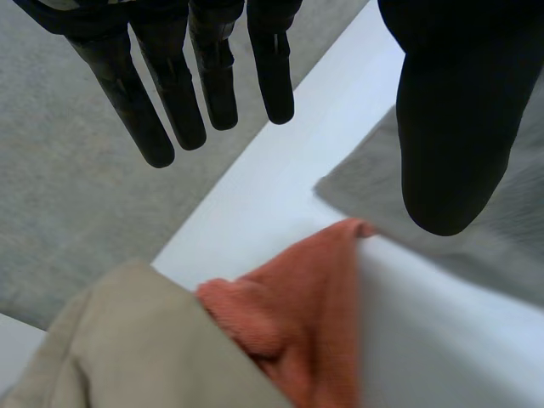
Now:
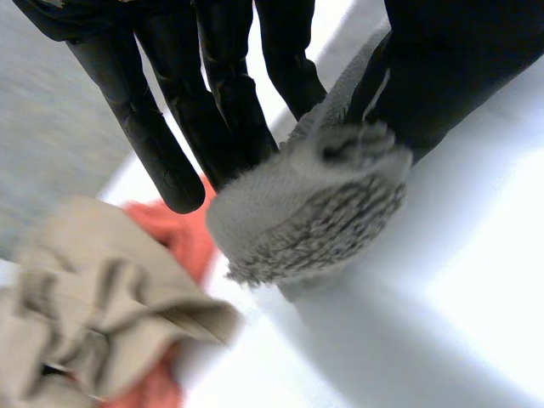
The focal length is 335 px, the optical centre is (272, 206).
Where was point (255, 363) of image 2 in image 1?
out of view
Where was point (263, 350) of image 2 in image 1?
out of view
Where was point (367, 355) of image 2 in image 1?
out of view
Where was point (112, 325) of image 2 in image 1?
out of view
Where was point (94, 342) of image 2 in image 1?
out of view
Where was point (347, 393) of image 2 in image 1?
out of view
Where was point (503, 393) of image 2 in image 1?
out of view
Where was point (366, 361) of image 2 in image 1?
out of view
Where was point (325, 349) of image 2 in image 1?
out of view
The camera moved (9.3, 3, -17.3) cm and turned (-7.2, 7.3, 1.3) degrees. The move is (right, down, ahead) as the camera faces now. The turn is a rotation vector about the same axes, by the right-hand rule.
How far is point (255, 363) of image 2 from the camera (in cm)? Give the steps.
Same point in image 1: out of view, so can't triangulate
Estimated depth ~ 29.3 cm
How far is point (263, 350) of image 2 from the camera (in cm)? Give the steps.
Same point in image 1: out of view, so can't triangulate
Estimated depth ~ 29.4 cm
